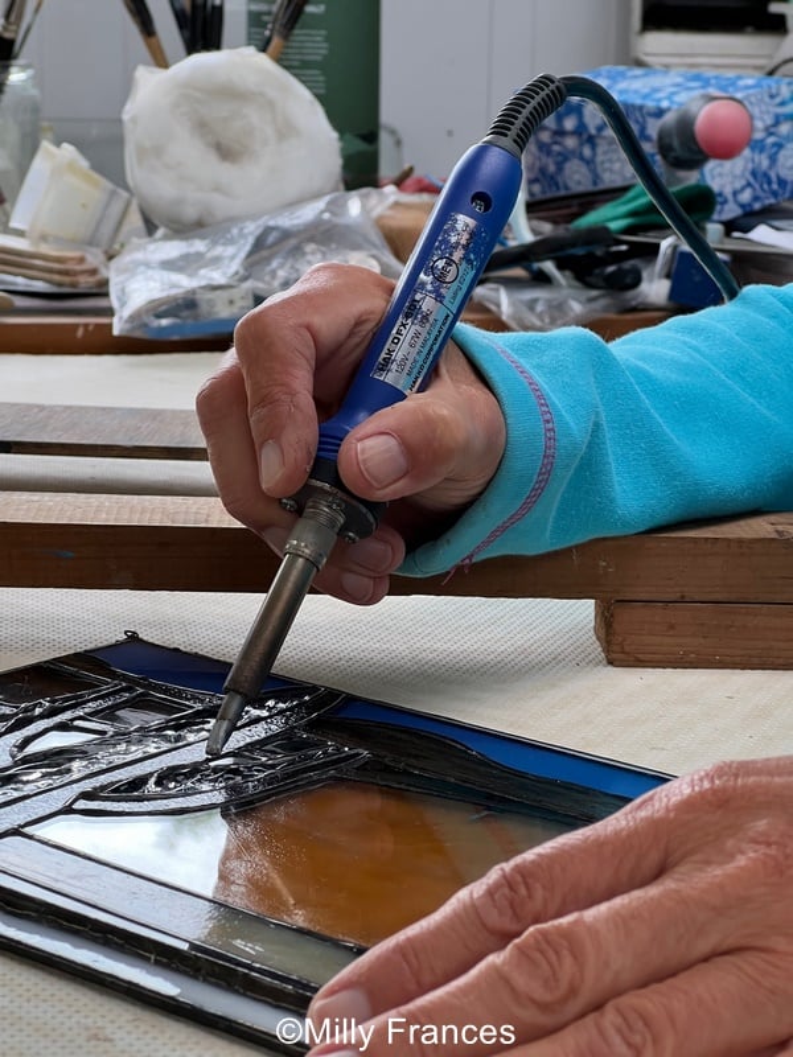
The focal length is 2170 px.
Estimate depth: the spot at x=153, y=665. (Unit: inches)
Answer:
27.0 in or so.
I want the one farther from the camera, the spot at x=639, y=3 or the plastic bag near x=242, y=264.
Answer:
The spot at x=639, y=3, by depth.
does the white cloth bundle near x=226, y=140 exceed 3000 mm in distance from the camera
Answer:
Nope.
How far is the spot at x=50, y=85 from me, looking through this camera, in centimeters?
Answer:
181.9 cm or so.
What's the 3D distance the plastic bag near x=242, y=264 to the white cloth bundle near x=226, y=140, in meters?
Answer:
I'd say 0.142 m.
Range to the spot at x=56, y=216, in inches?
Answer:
The depth is 57.0 in.
